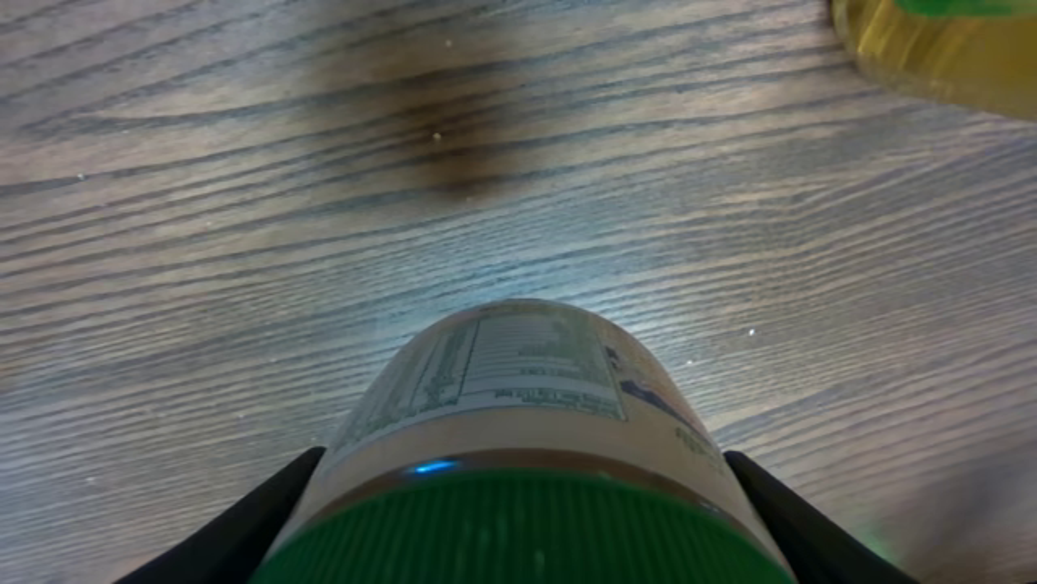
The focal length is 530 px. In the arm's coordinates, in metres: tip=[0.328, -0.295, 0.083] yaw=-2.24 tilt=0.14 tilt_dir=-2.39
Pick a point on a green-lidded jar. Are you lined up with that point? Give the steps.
Green-lidded jar: pixel (524, 468)
Where the gripper would land: (481, 272)
Gap right in the picture ≈ -0.002 m
Gap up in the picture ≈ 0.029 m, after correcting for the viewing angle (in raw pixels, the point is below the landing spot)
Picture right, in the arm's axes = (cos(yaw), sin(yaw)) = (cos(-2.24), sin(-2.24)) = (-0.620, -0.784)
Picture up, in the arm's axes = (-sin(yaw), cos(yaw)) = (0.784, -0.620)
Move = gap right · picture right + gap up · picture up = -0.002 · (-0.620, -0.784) + 0.029 · (0.784, -0.620) = (0.024, -0.016) m
Target = tip + move = (0.328, -0.295) + (0.024, -0.016) = (0.352, -0.311) m
Length of the move = √(0.024² + (-0.016)²) = 0.029 m
Lined up (within 0.02 m)? 0.029 ≥ 0.02, so no
